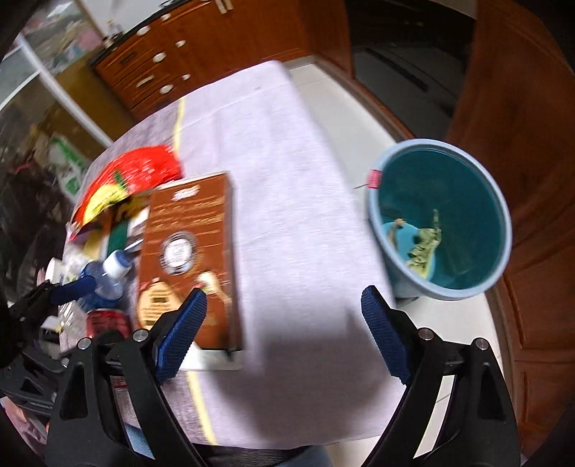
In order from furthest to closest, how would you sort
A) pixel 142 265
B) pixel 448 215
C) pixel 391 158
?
1. pixel 448 215
2. pixel 391 158
3. pixel 142 265

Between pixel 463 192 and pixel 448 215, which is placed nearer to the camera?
pixel 463 192

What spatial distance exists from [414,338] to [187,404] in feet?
0.70

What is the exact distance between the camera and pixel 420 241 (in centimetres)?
41.8

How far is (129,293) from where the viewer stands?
0.715 ft

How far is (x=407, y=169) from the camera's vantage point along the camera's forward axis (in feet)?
0.99

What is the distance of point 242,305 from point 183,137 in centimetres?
28.3

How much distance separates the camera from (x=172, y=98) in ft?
3.56

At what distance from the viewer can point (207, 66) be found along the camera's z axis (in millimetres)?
994

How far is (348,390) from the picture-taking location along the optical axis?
136 millimetres

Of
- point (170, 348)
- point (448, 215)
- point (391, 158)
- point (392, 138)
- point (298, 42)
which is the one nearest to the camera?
point (170, 348)

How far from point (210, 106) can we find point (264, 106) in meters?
0.12

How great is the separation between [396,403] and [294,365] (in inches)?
3.72

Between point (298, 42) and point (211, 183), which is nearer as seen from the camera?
point (211, 183)

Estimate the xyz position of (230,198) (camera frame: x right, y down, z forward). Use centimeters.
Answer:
(-5.6, -3.5, 22.4)

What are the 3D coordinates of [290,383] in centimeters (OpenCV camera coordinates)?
(0.4, 12.4, 14.9)

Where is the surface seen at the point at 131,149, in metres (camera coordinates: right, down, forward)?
(-0.322, -0.172, 0.358)

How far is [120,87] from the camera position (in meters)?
0.84

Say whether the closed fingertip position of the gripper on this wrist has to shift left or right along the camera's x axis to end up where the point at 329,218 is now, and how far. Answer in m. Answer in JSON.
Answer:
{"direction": "right", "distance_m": 0.040}

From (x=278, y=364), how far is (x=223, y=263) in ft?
0.32

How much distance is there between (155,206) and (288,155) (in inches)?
6.38

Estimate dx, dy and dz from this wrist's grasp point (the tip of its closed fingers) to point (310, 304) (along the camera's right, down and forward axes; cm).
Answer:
(2.0, 2.3, 4.3)

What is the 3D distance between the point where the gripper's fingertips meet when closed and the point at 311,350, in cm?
6.8

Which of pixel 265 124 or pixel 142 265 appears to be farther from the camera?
pixel 265 124

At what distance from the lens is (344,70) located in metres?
0.85

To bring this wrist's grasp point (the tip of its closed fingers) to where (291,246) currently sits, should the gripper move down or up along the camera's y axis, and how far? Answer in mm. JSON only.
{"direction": "up", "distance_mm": 23}

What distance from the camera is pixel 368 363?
14.2cm
